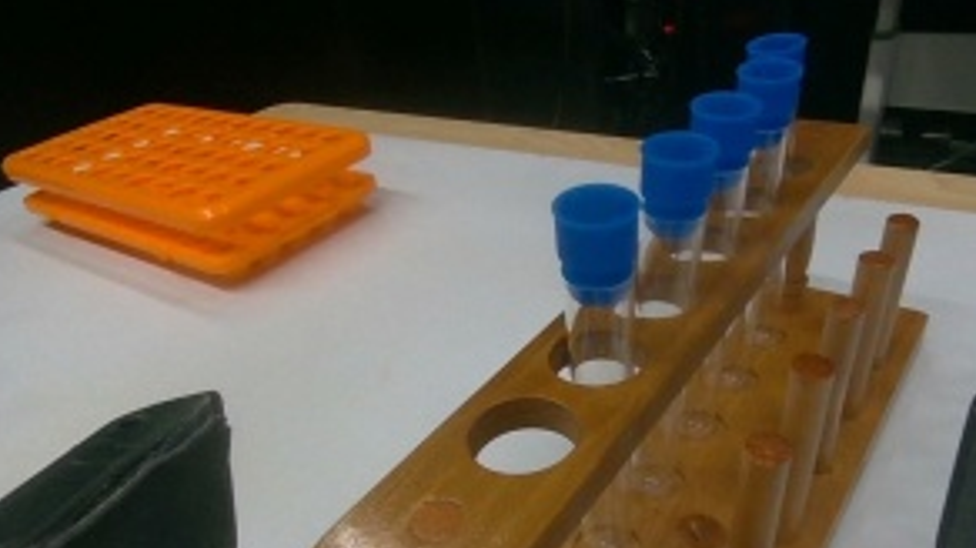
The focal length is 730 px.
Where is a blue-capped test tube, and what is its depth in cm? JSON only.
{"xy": [726, 111], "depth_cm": 17.5}
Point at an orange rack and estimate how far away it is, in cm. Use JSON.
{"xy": [208, 188], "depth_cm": 39.3}
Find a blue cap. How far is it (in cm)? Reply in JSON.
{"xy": [770, 75], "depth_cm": 19.4}
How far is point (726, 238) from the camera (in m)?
0.188
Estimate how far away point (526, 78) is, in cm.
158.3
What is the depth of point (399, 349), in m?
0.331
